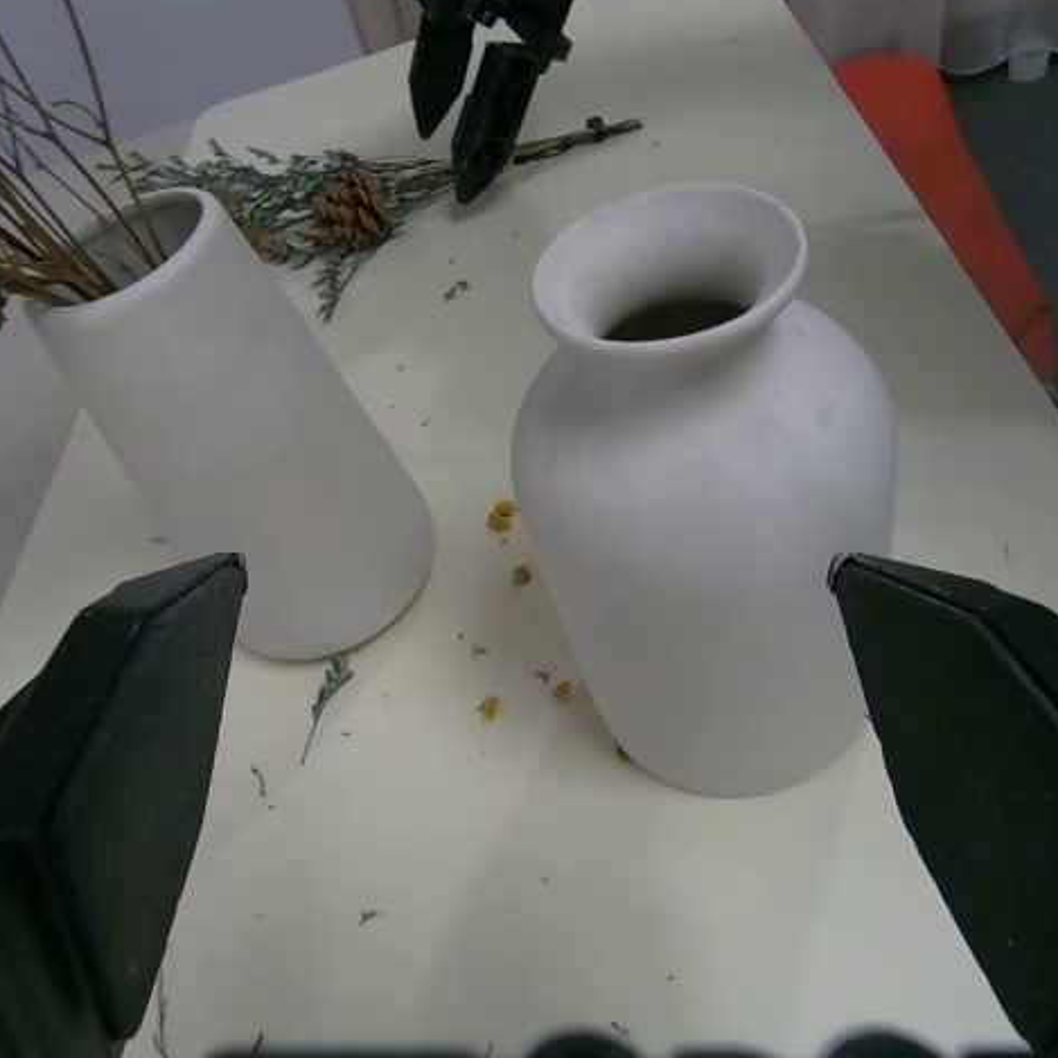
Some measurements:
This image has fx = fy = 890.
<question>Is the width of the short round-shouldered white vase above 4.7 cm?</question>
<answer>Yep</answer>
